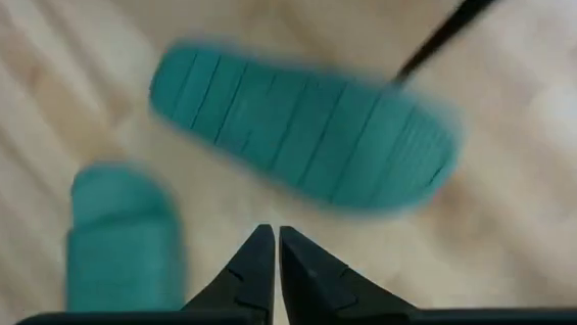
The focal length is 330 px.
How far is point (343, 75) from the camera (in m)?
0.25
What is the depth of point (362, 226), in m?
0.31
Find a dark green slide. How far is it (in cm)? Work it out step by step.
Location: (125, 249)
Opposite edges: (68, 237), (180, 237)
Span in the image = 180 − 68 = 112 px
True span ≈ 9.6 cm
Depth = focal length × true span ÷ span in the image = 330 × 9.6 ÷ 112 = 28.3 cm
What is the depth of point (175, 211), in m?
0.33
